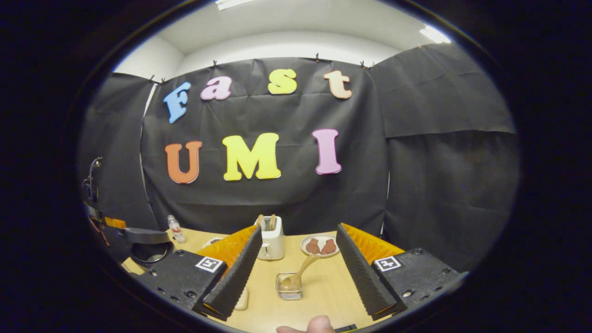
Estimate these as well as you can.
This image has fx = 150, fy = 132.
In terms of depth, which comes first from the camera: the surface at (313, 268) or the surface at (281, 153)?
The surface at (313, 268)

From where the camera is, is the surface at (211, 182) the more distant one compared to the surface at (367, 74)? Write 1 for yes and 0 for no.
0

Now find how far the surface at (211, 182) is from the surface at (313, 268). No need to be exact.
80 cm

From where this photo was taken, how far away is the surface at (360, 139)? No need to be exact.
95 cm

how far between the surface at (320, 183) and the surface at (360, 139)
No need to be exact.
44 cm

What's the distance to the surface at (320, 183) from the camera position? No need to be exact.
92 cm

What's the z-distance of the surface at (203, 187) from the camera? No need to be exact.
82 cm

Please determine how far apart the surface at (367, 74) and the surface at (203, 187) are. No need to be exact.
168 cm

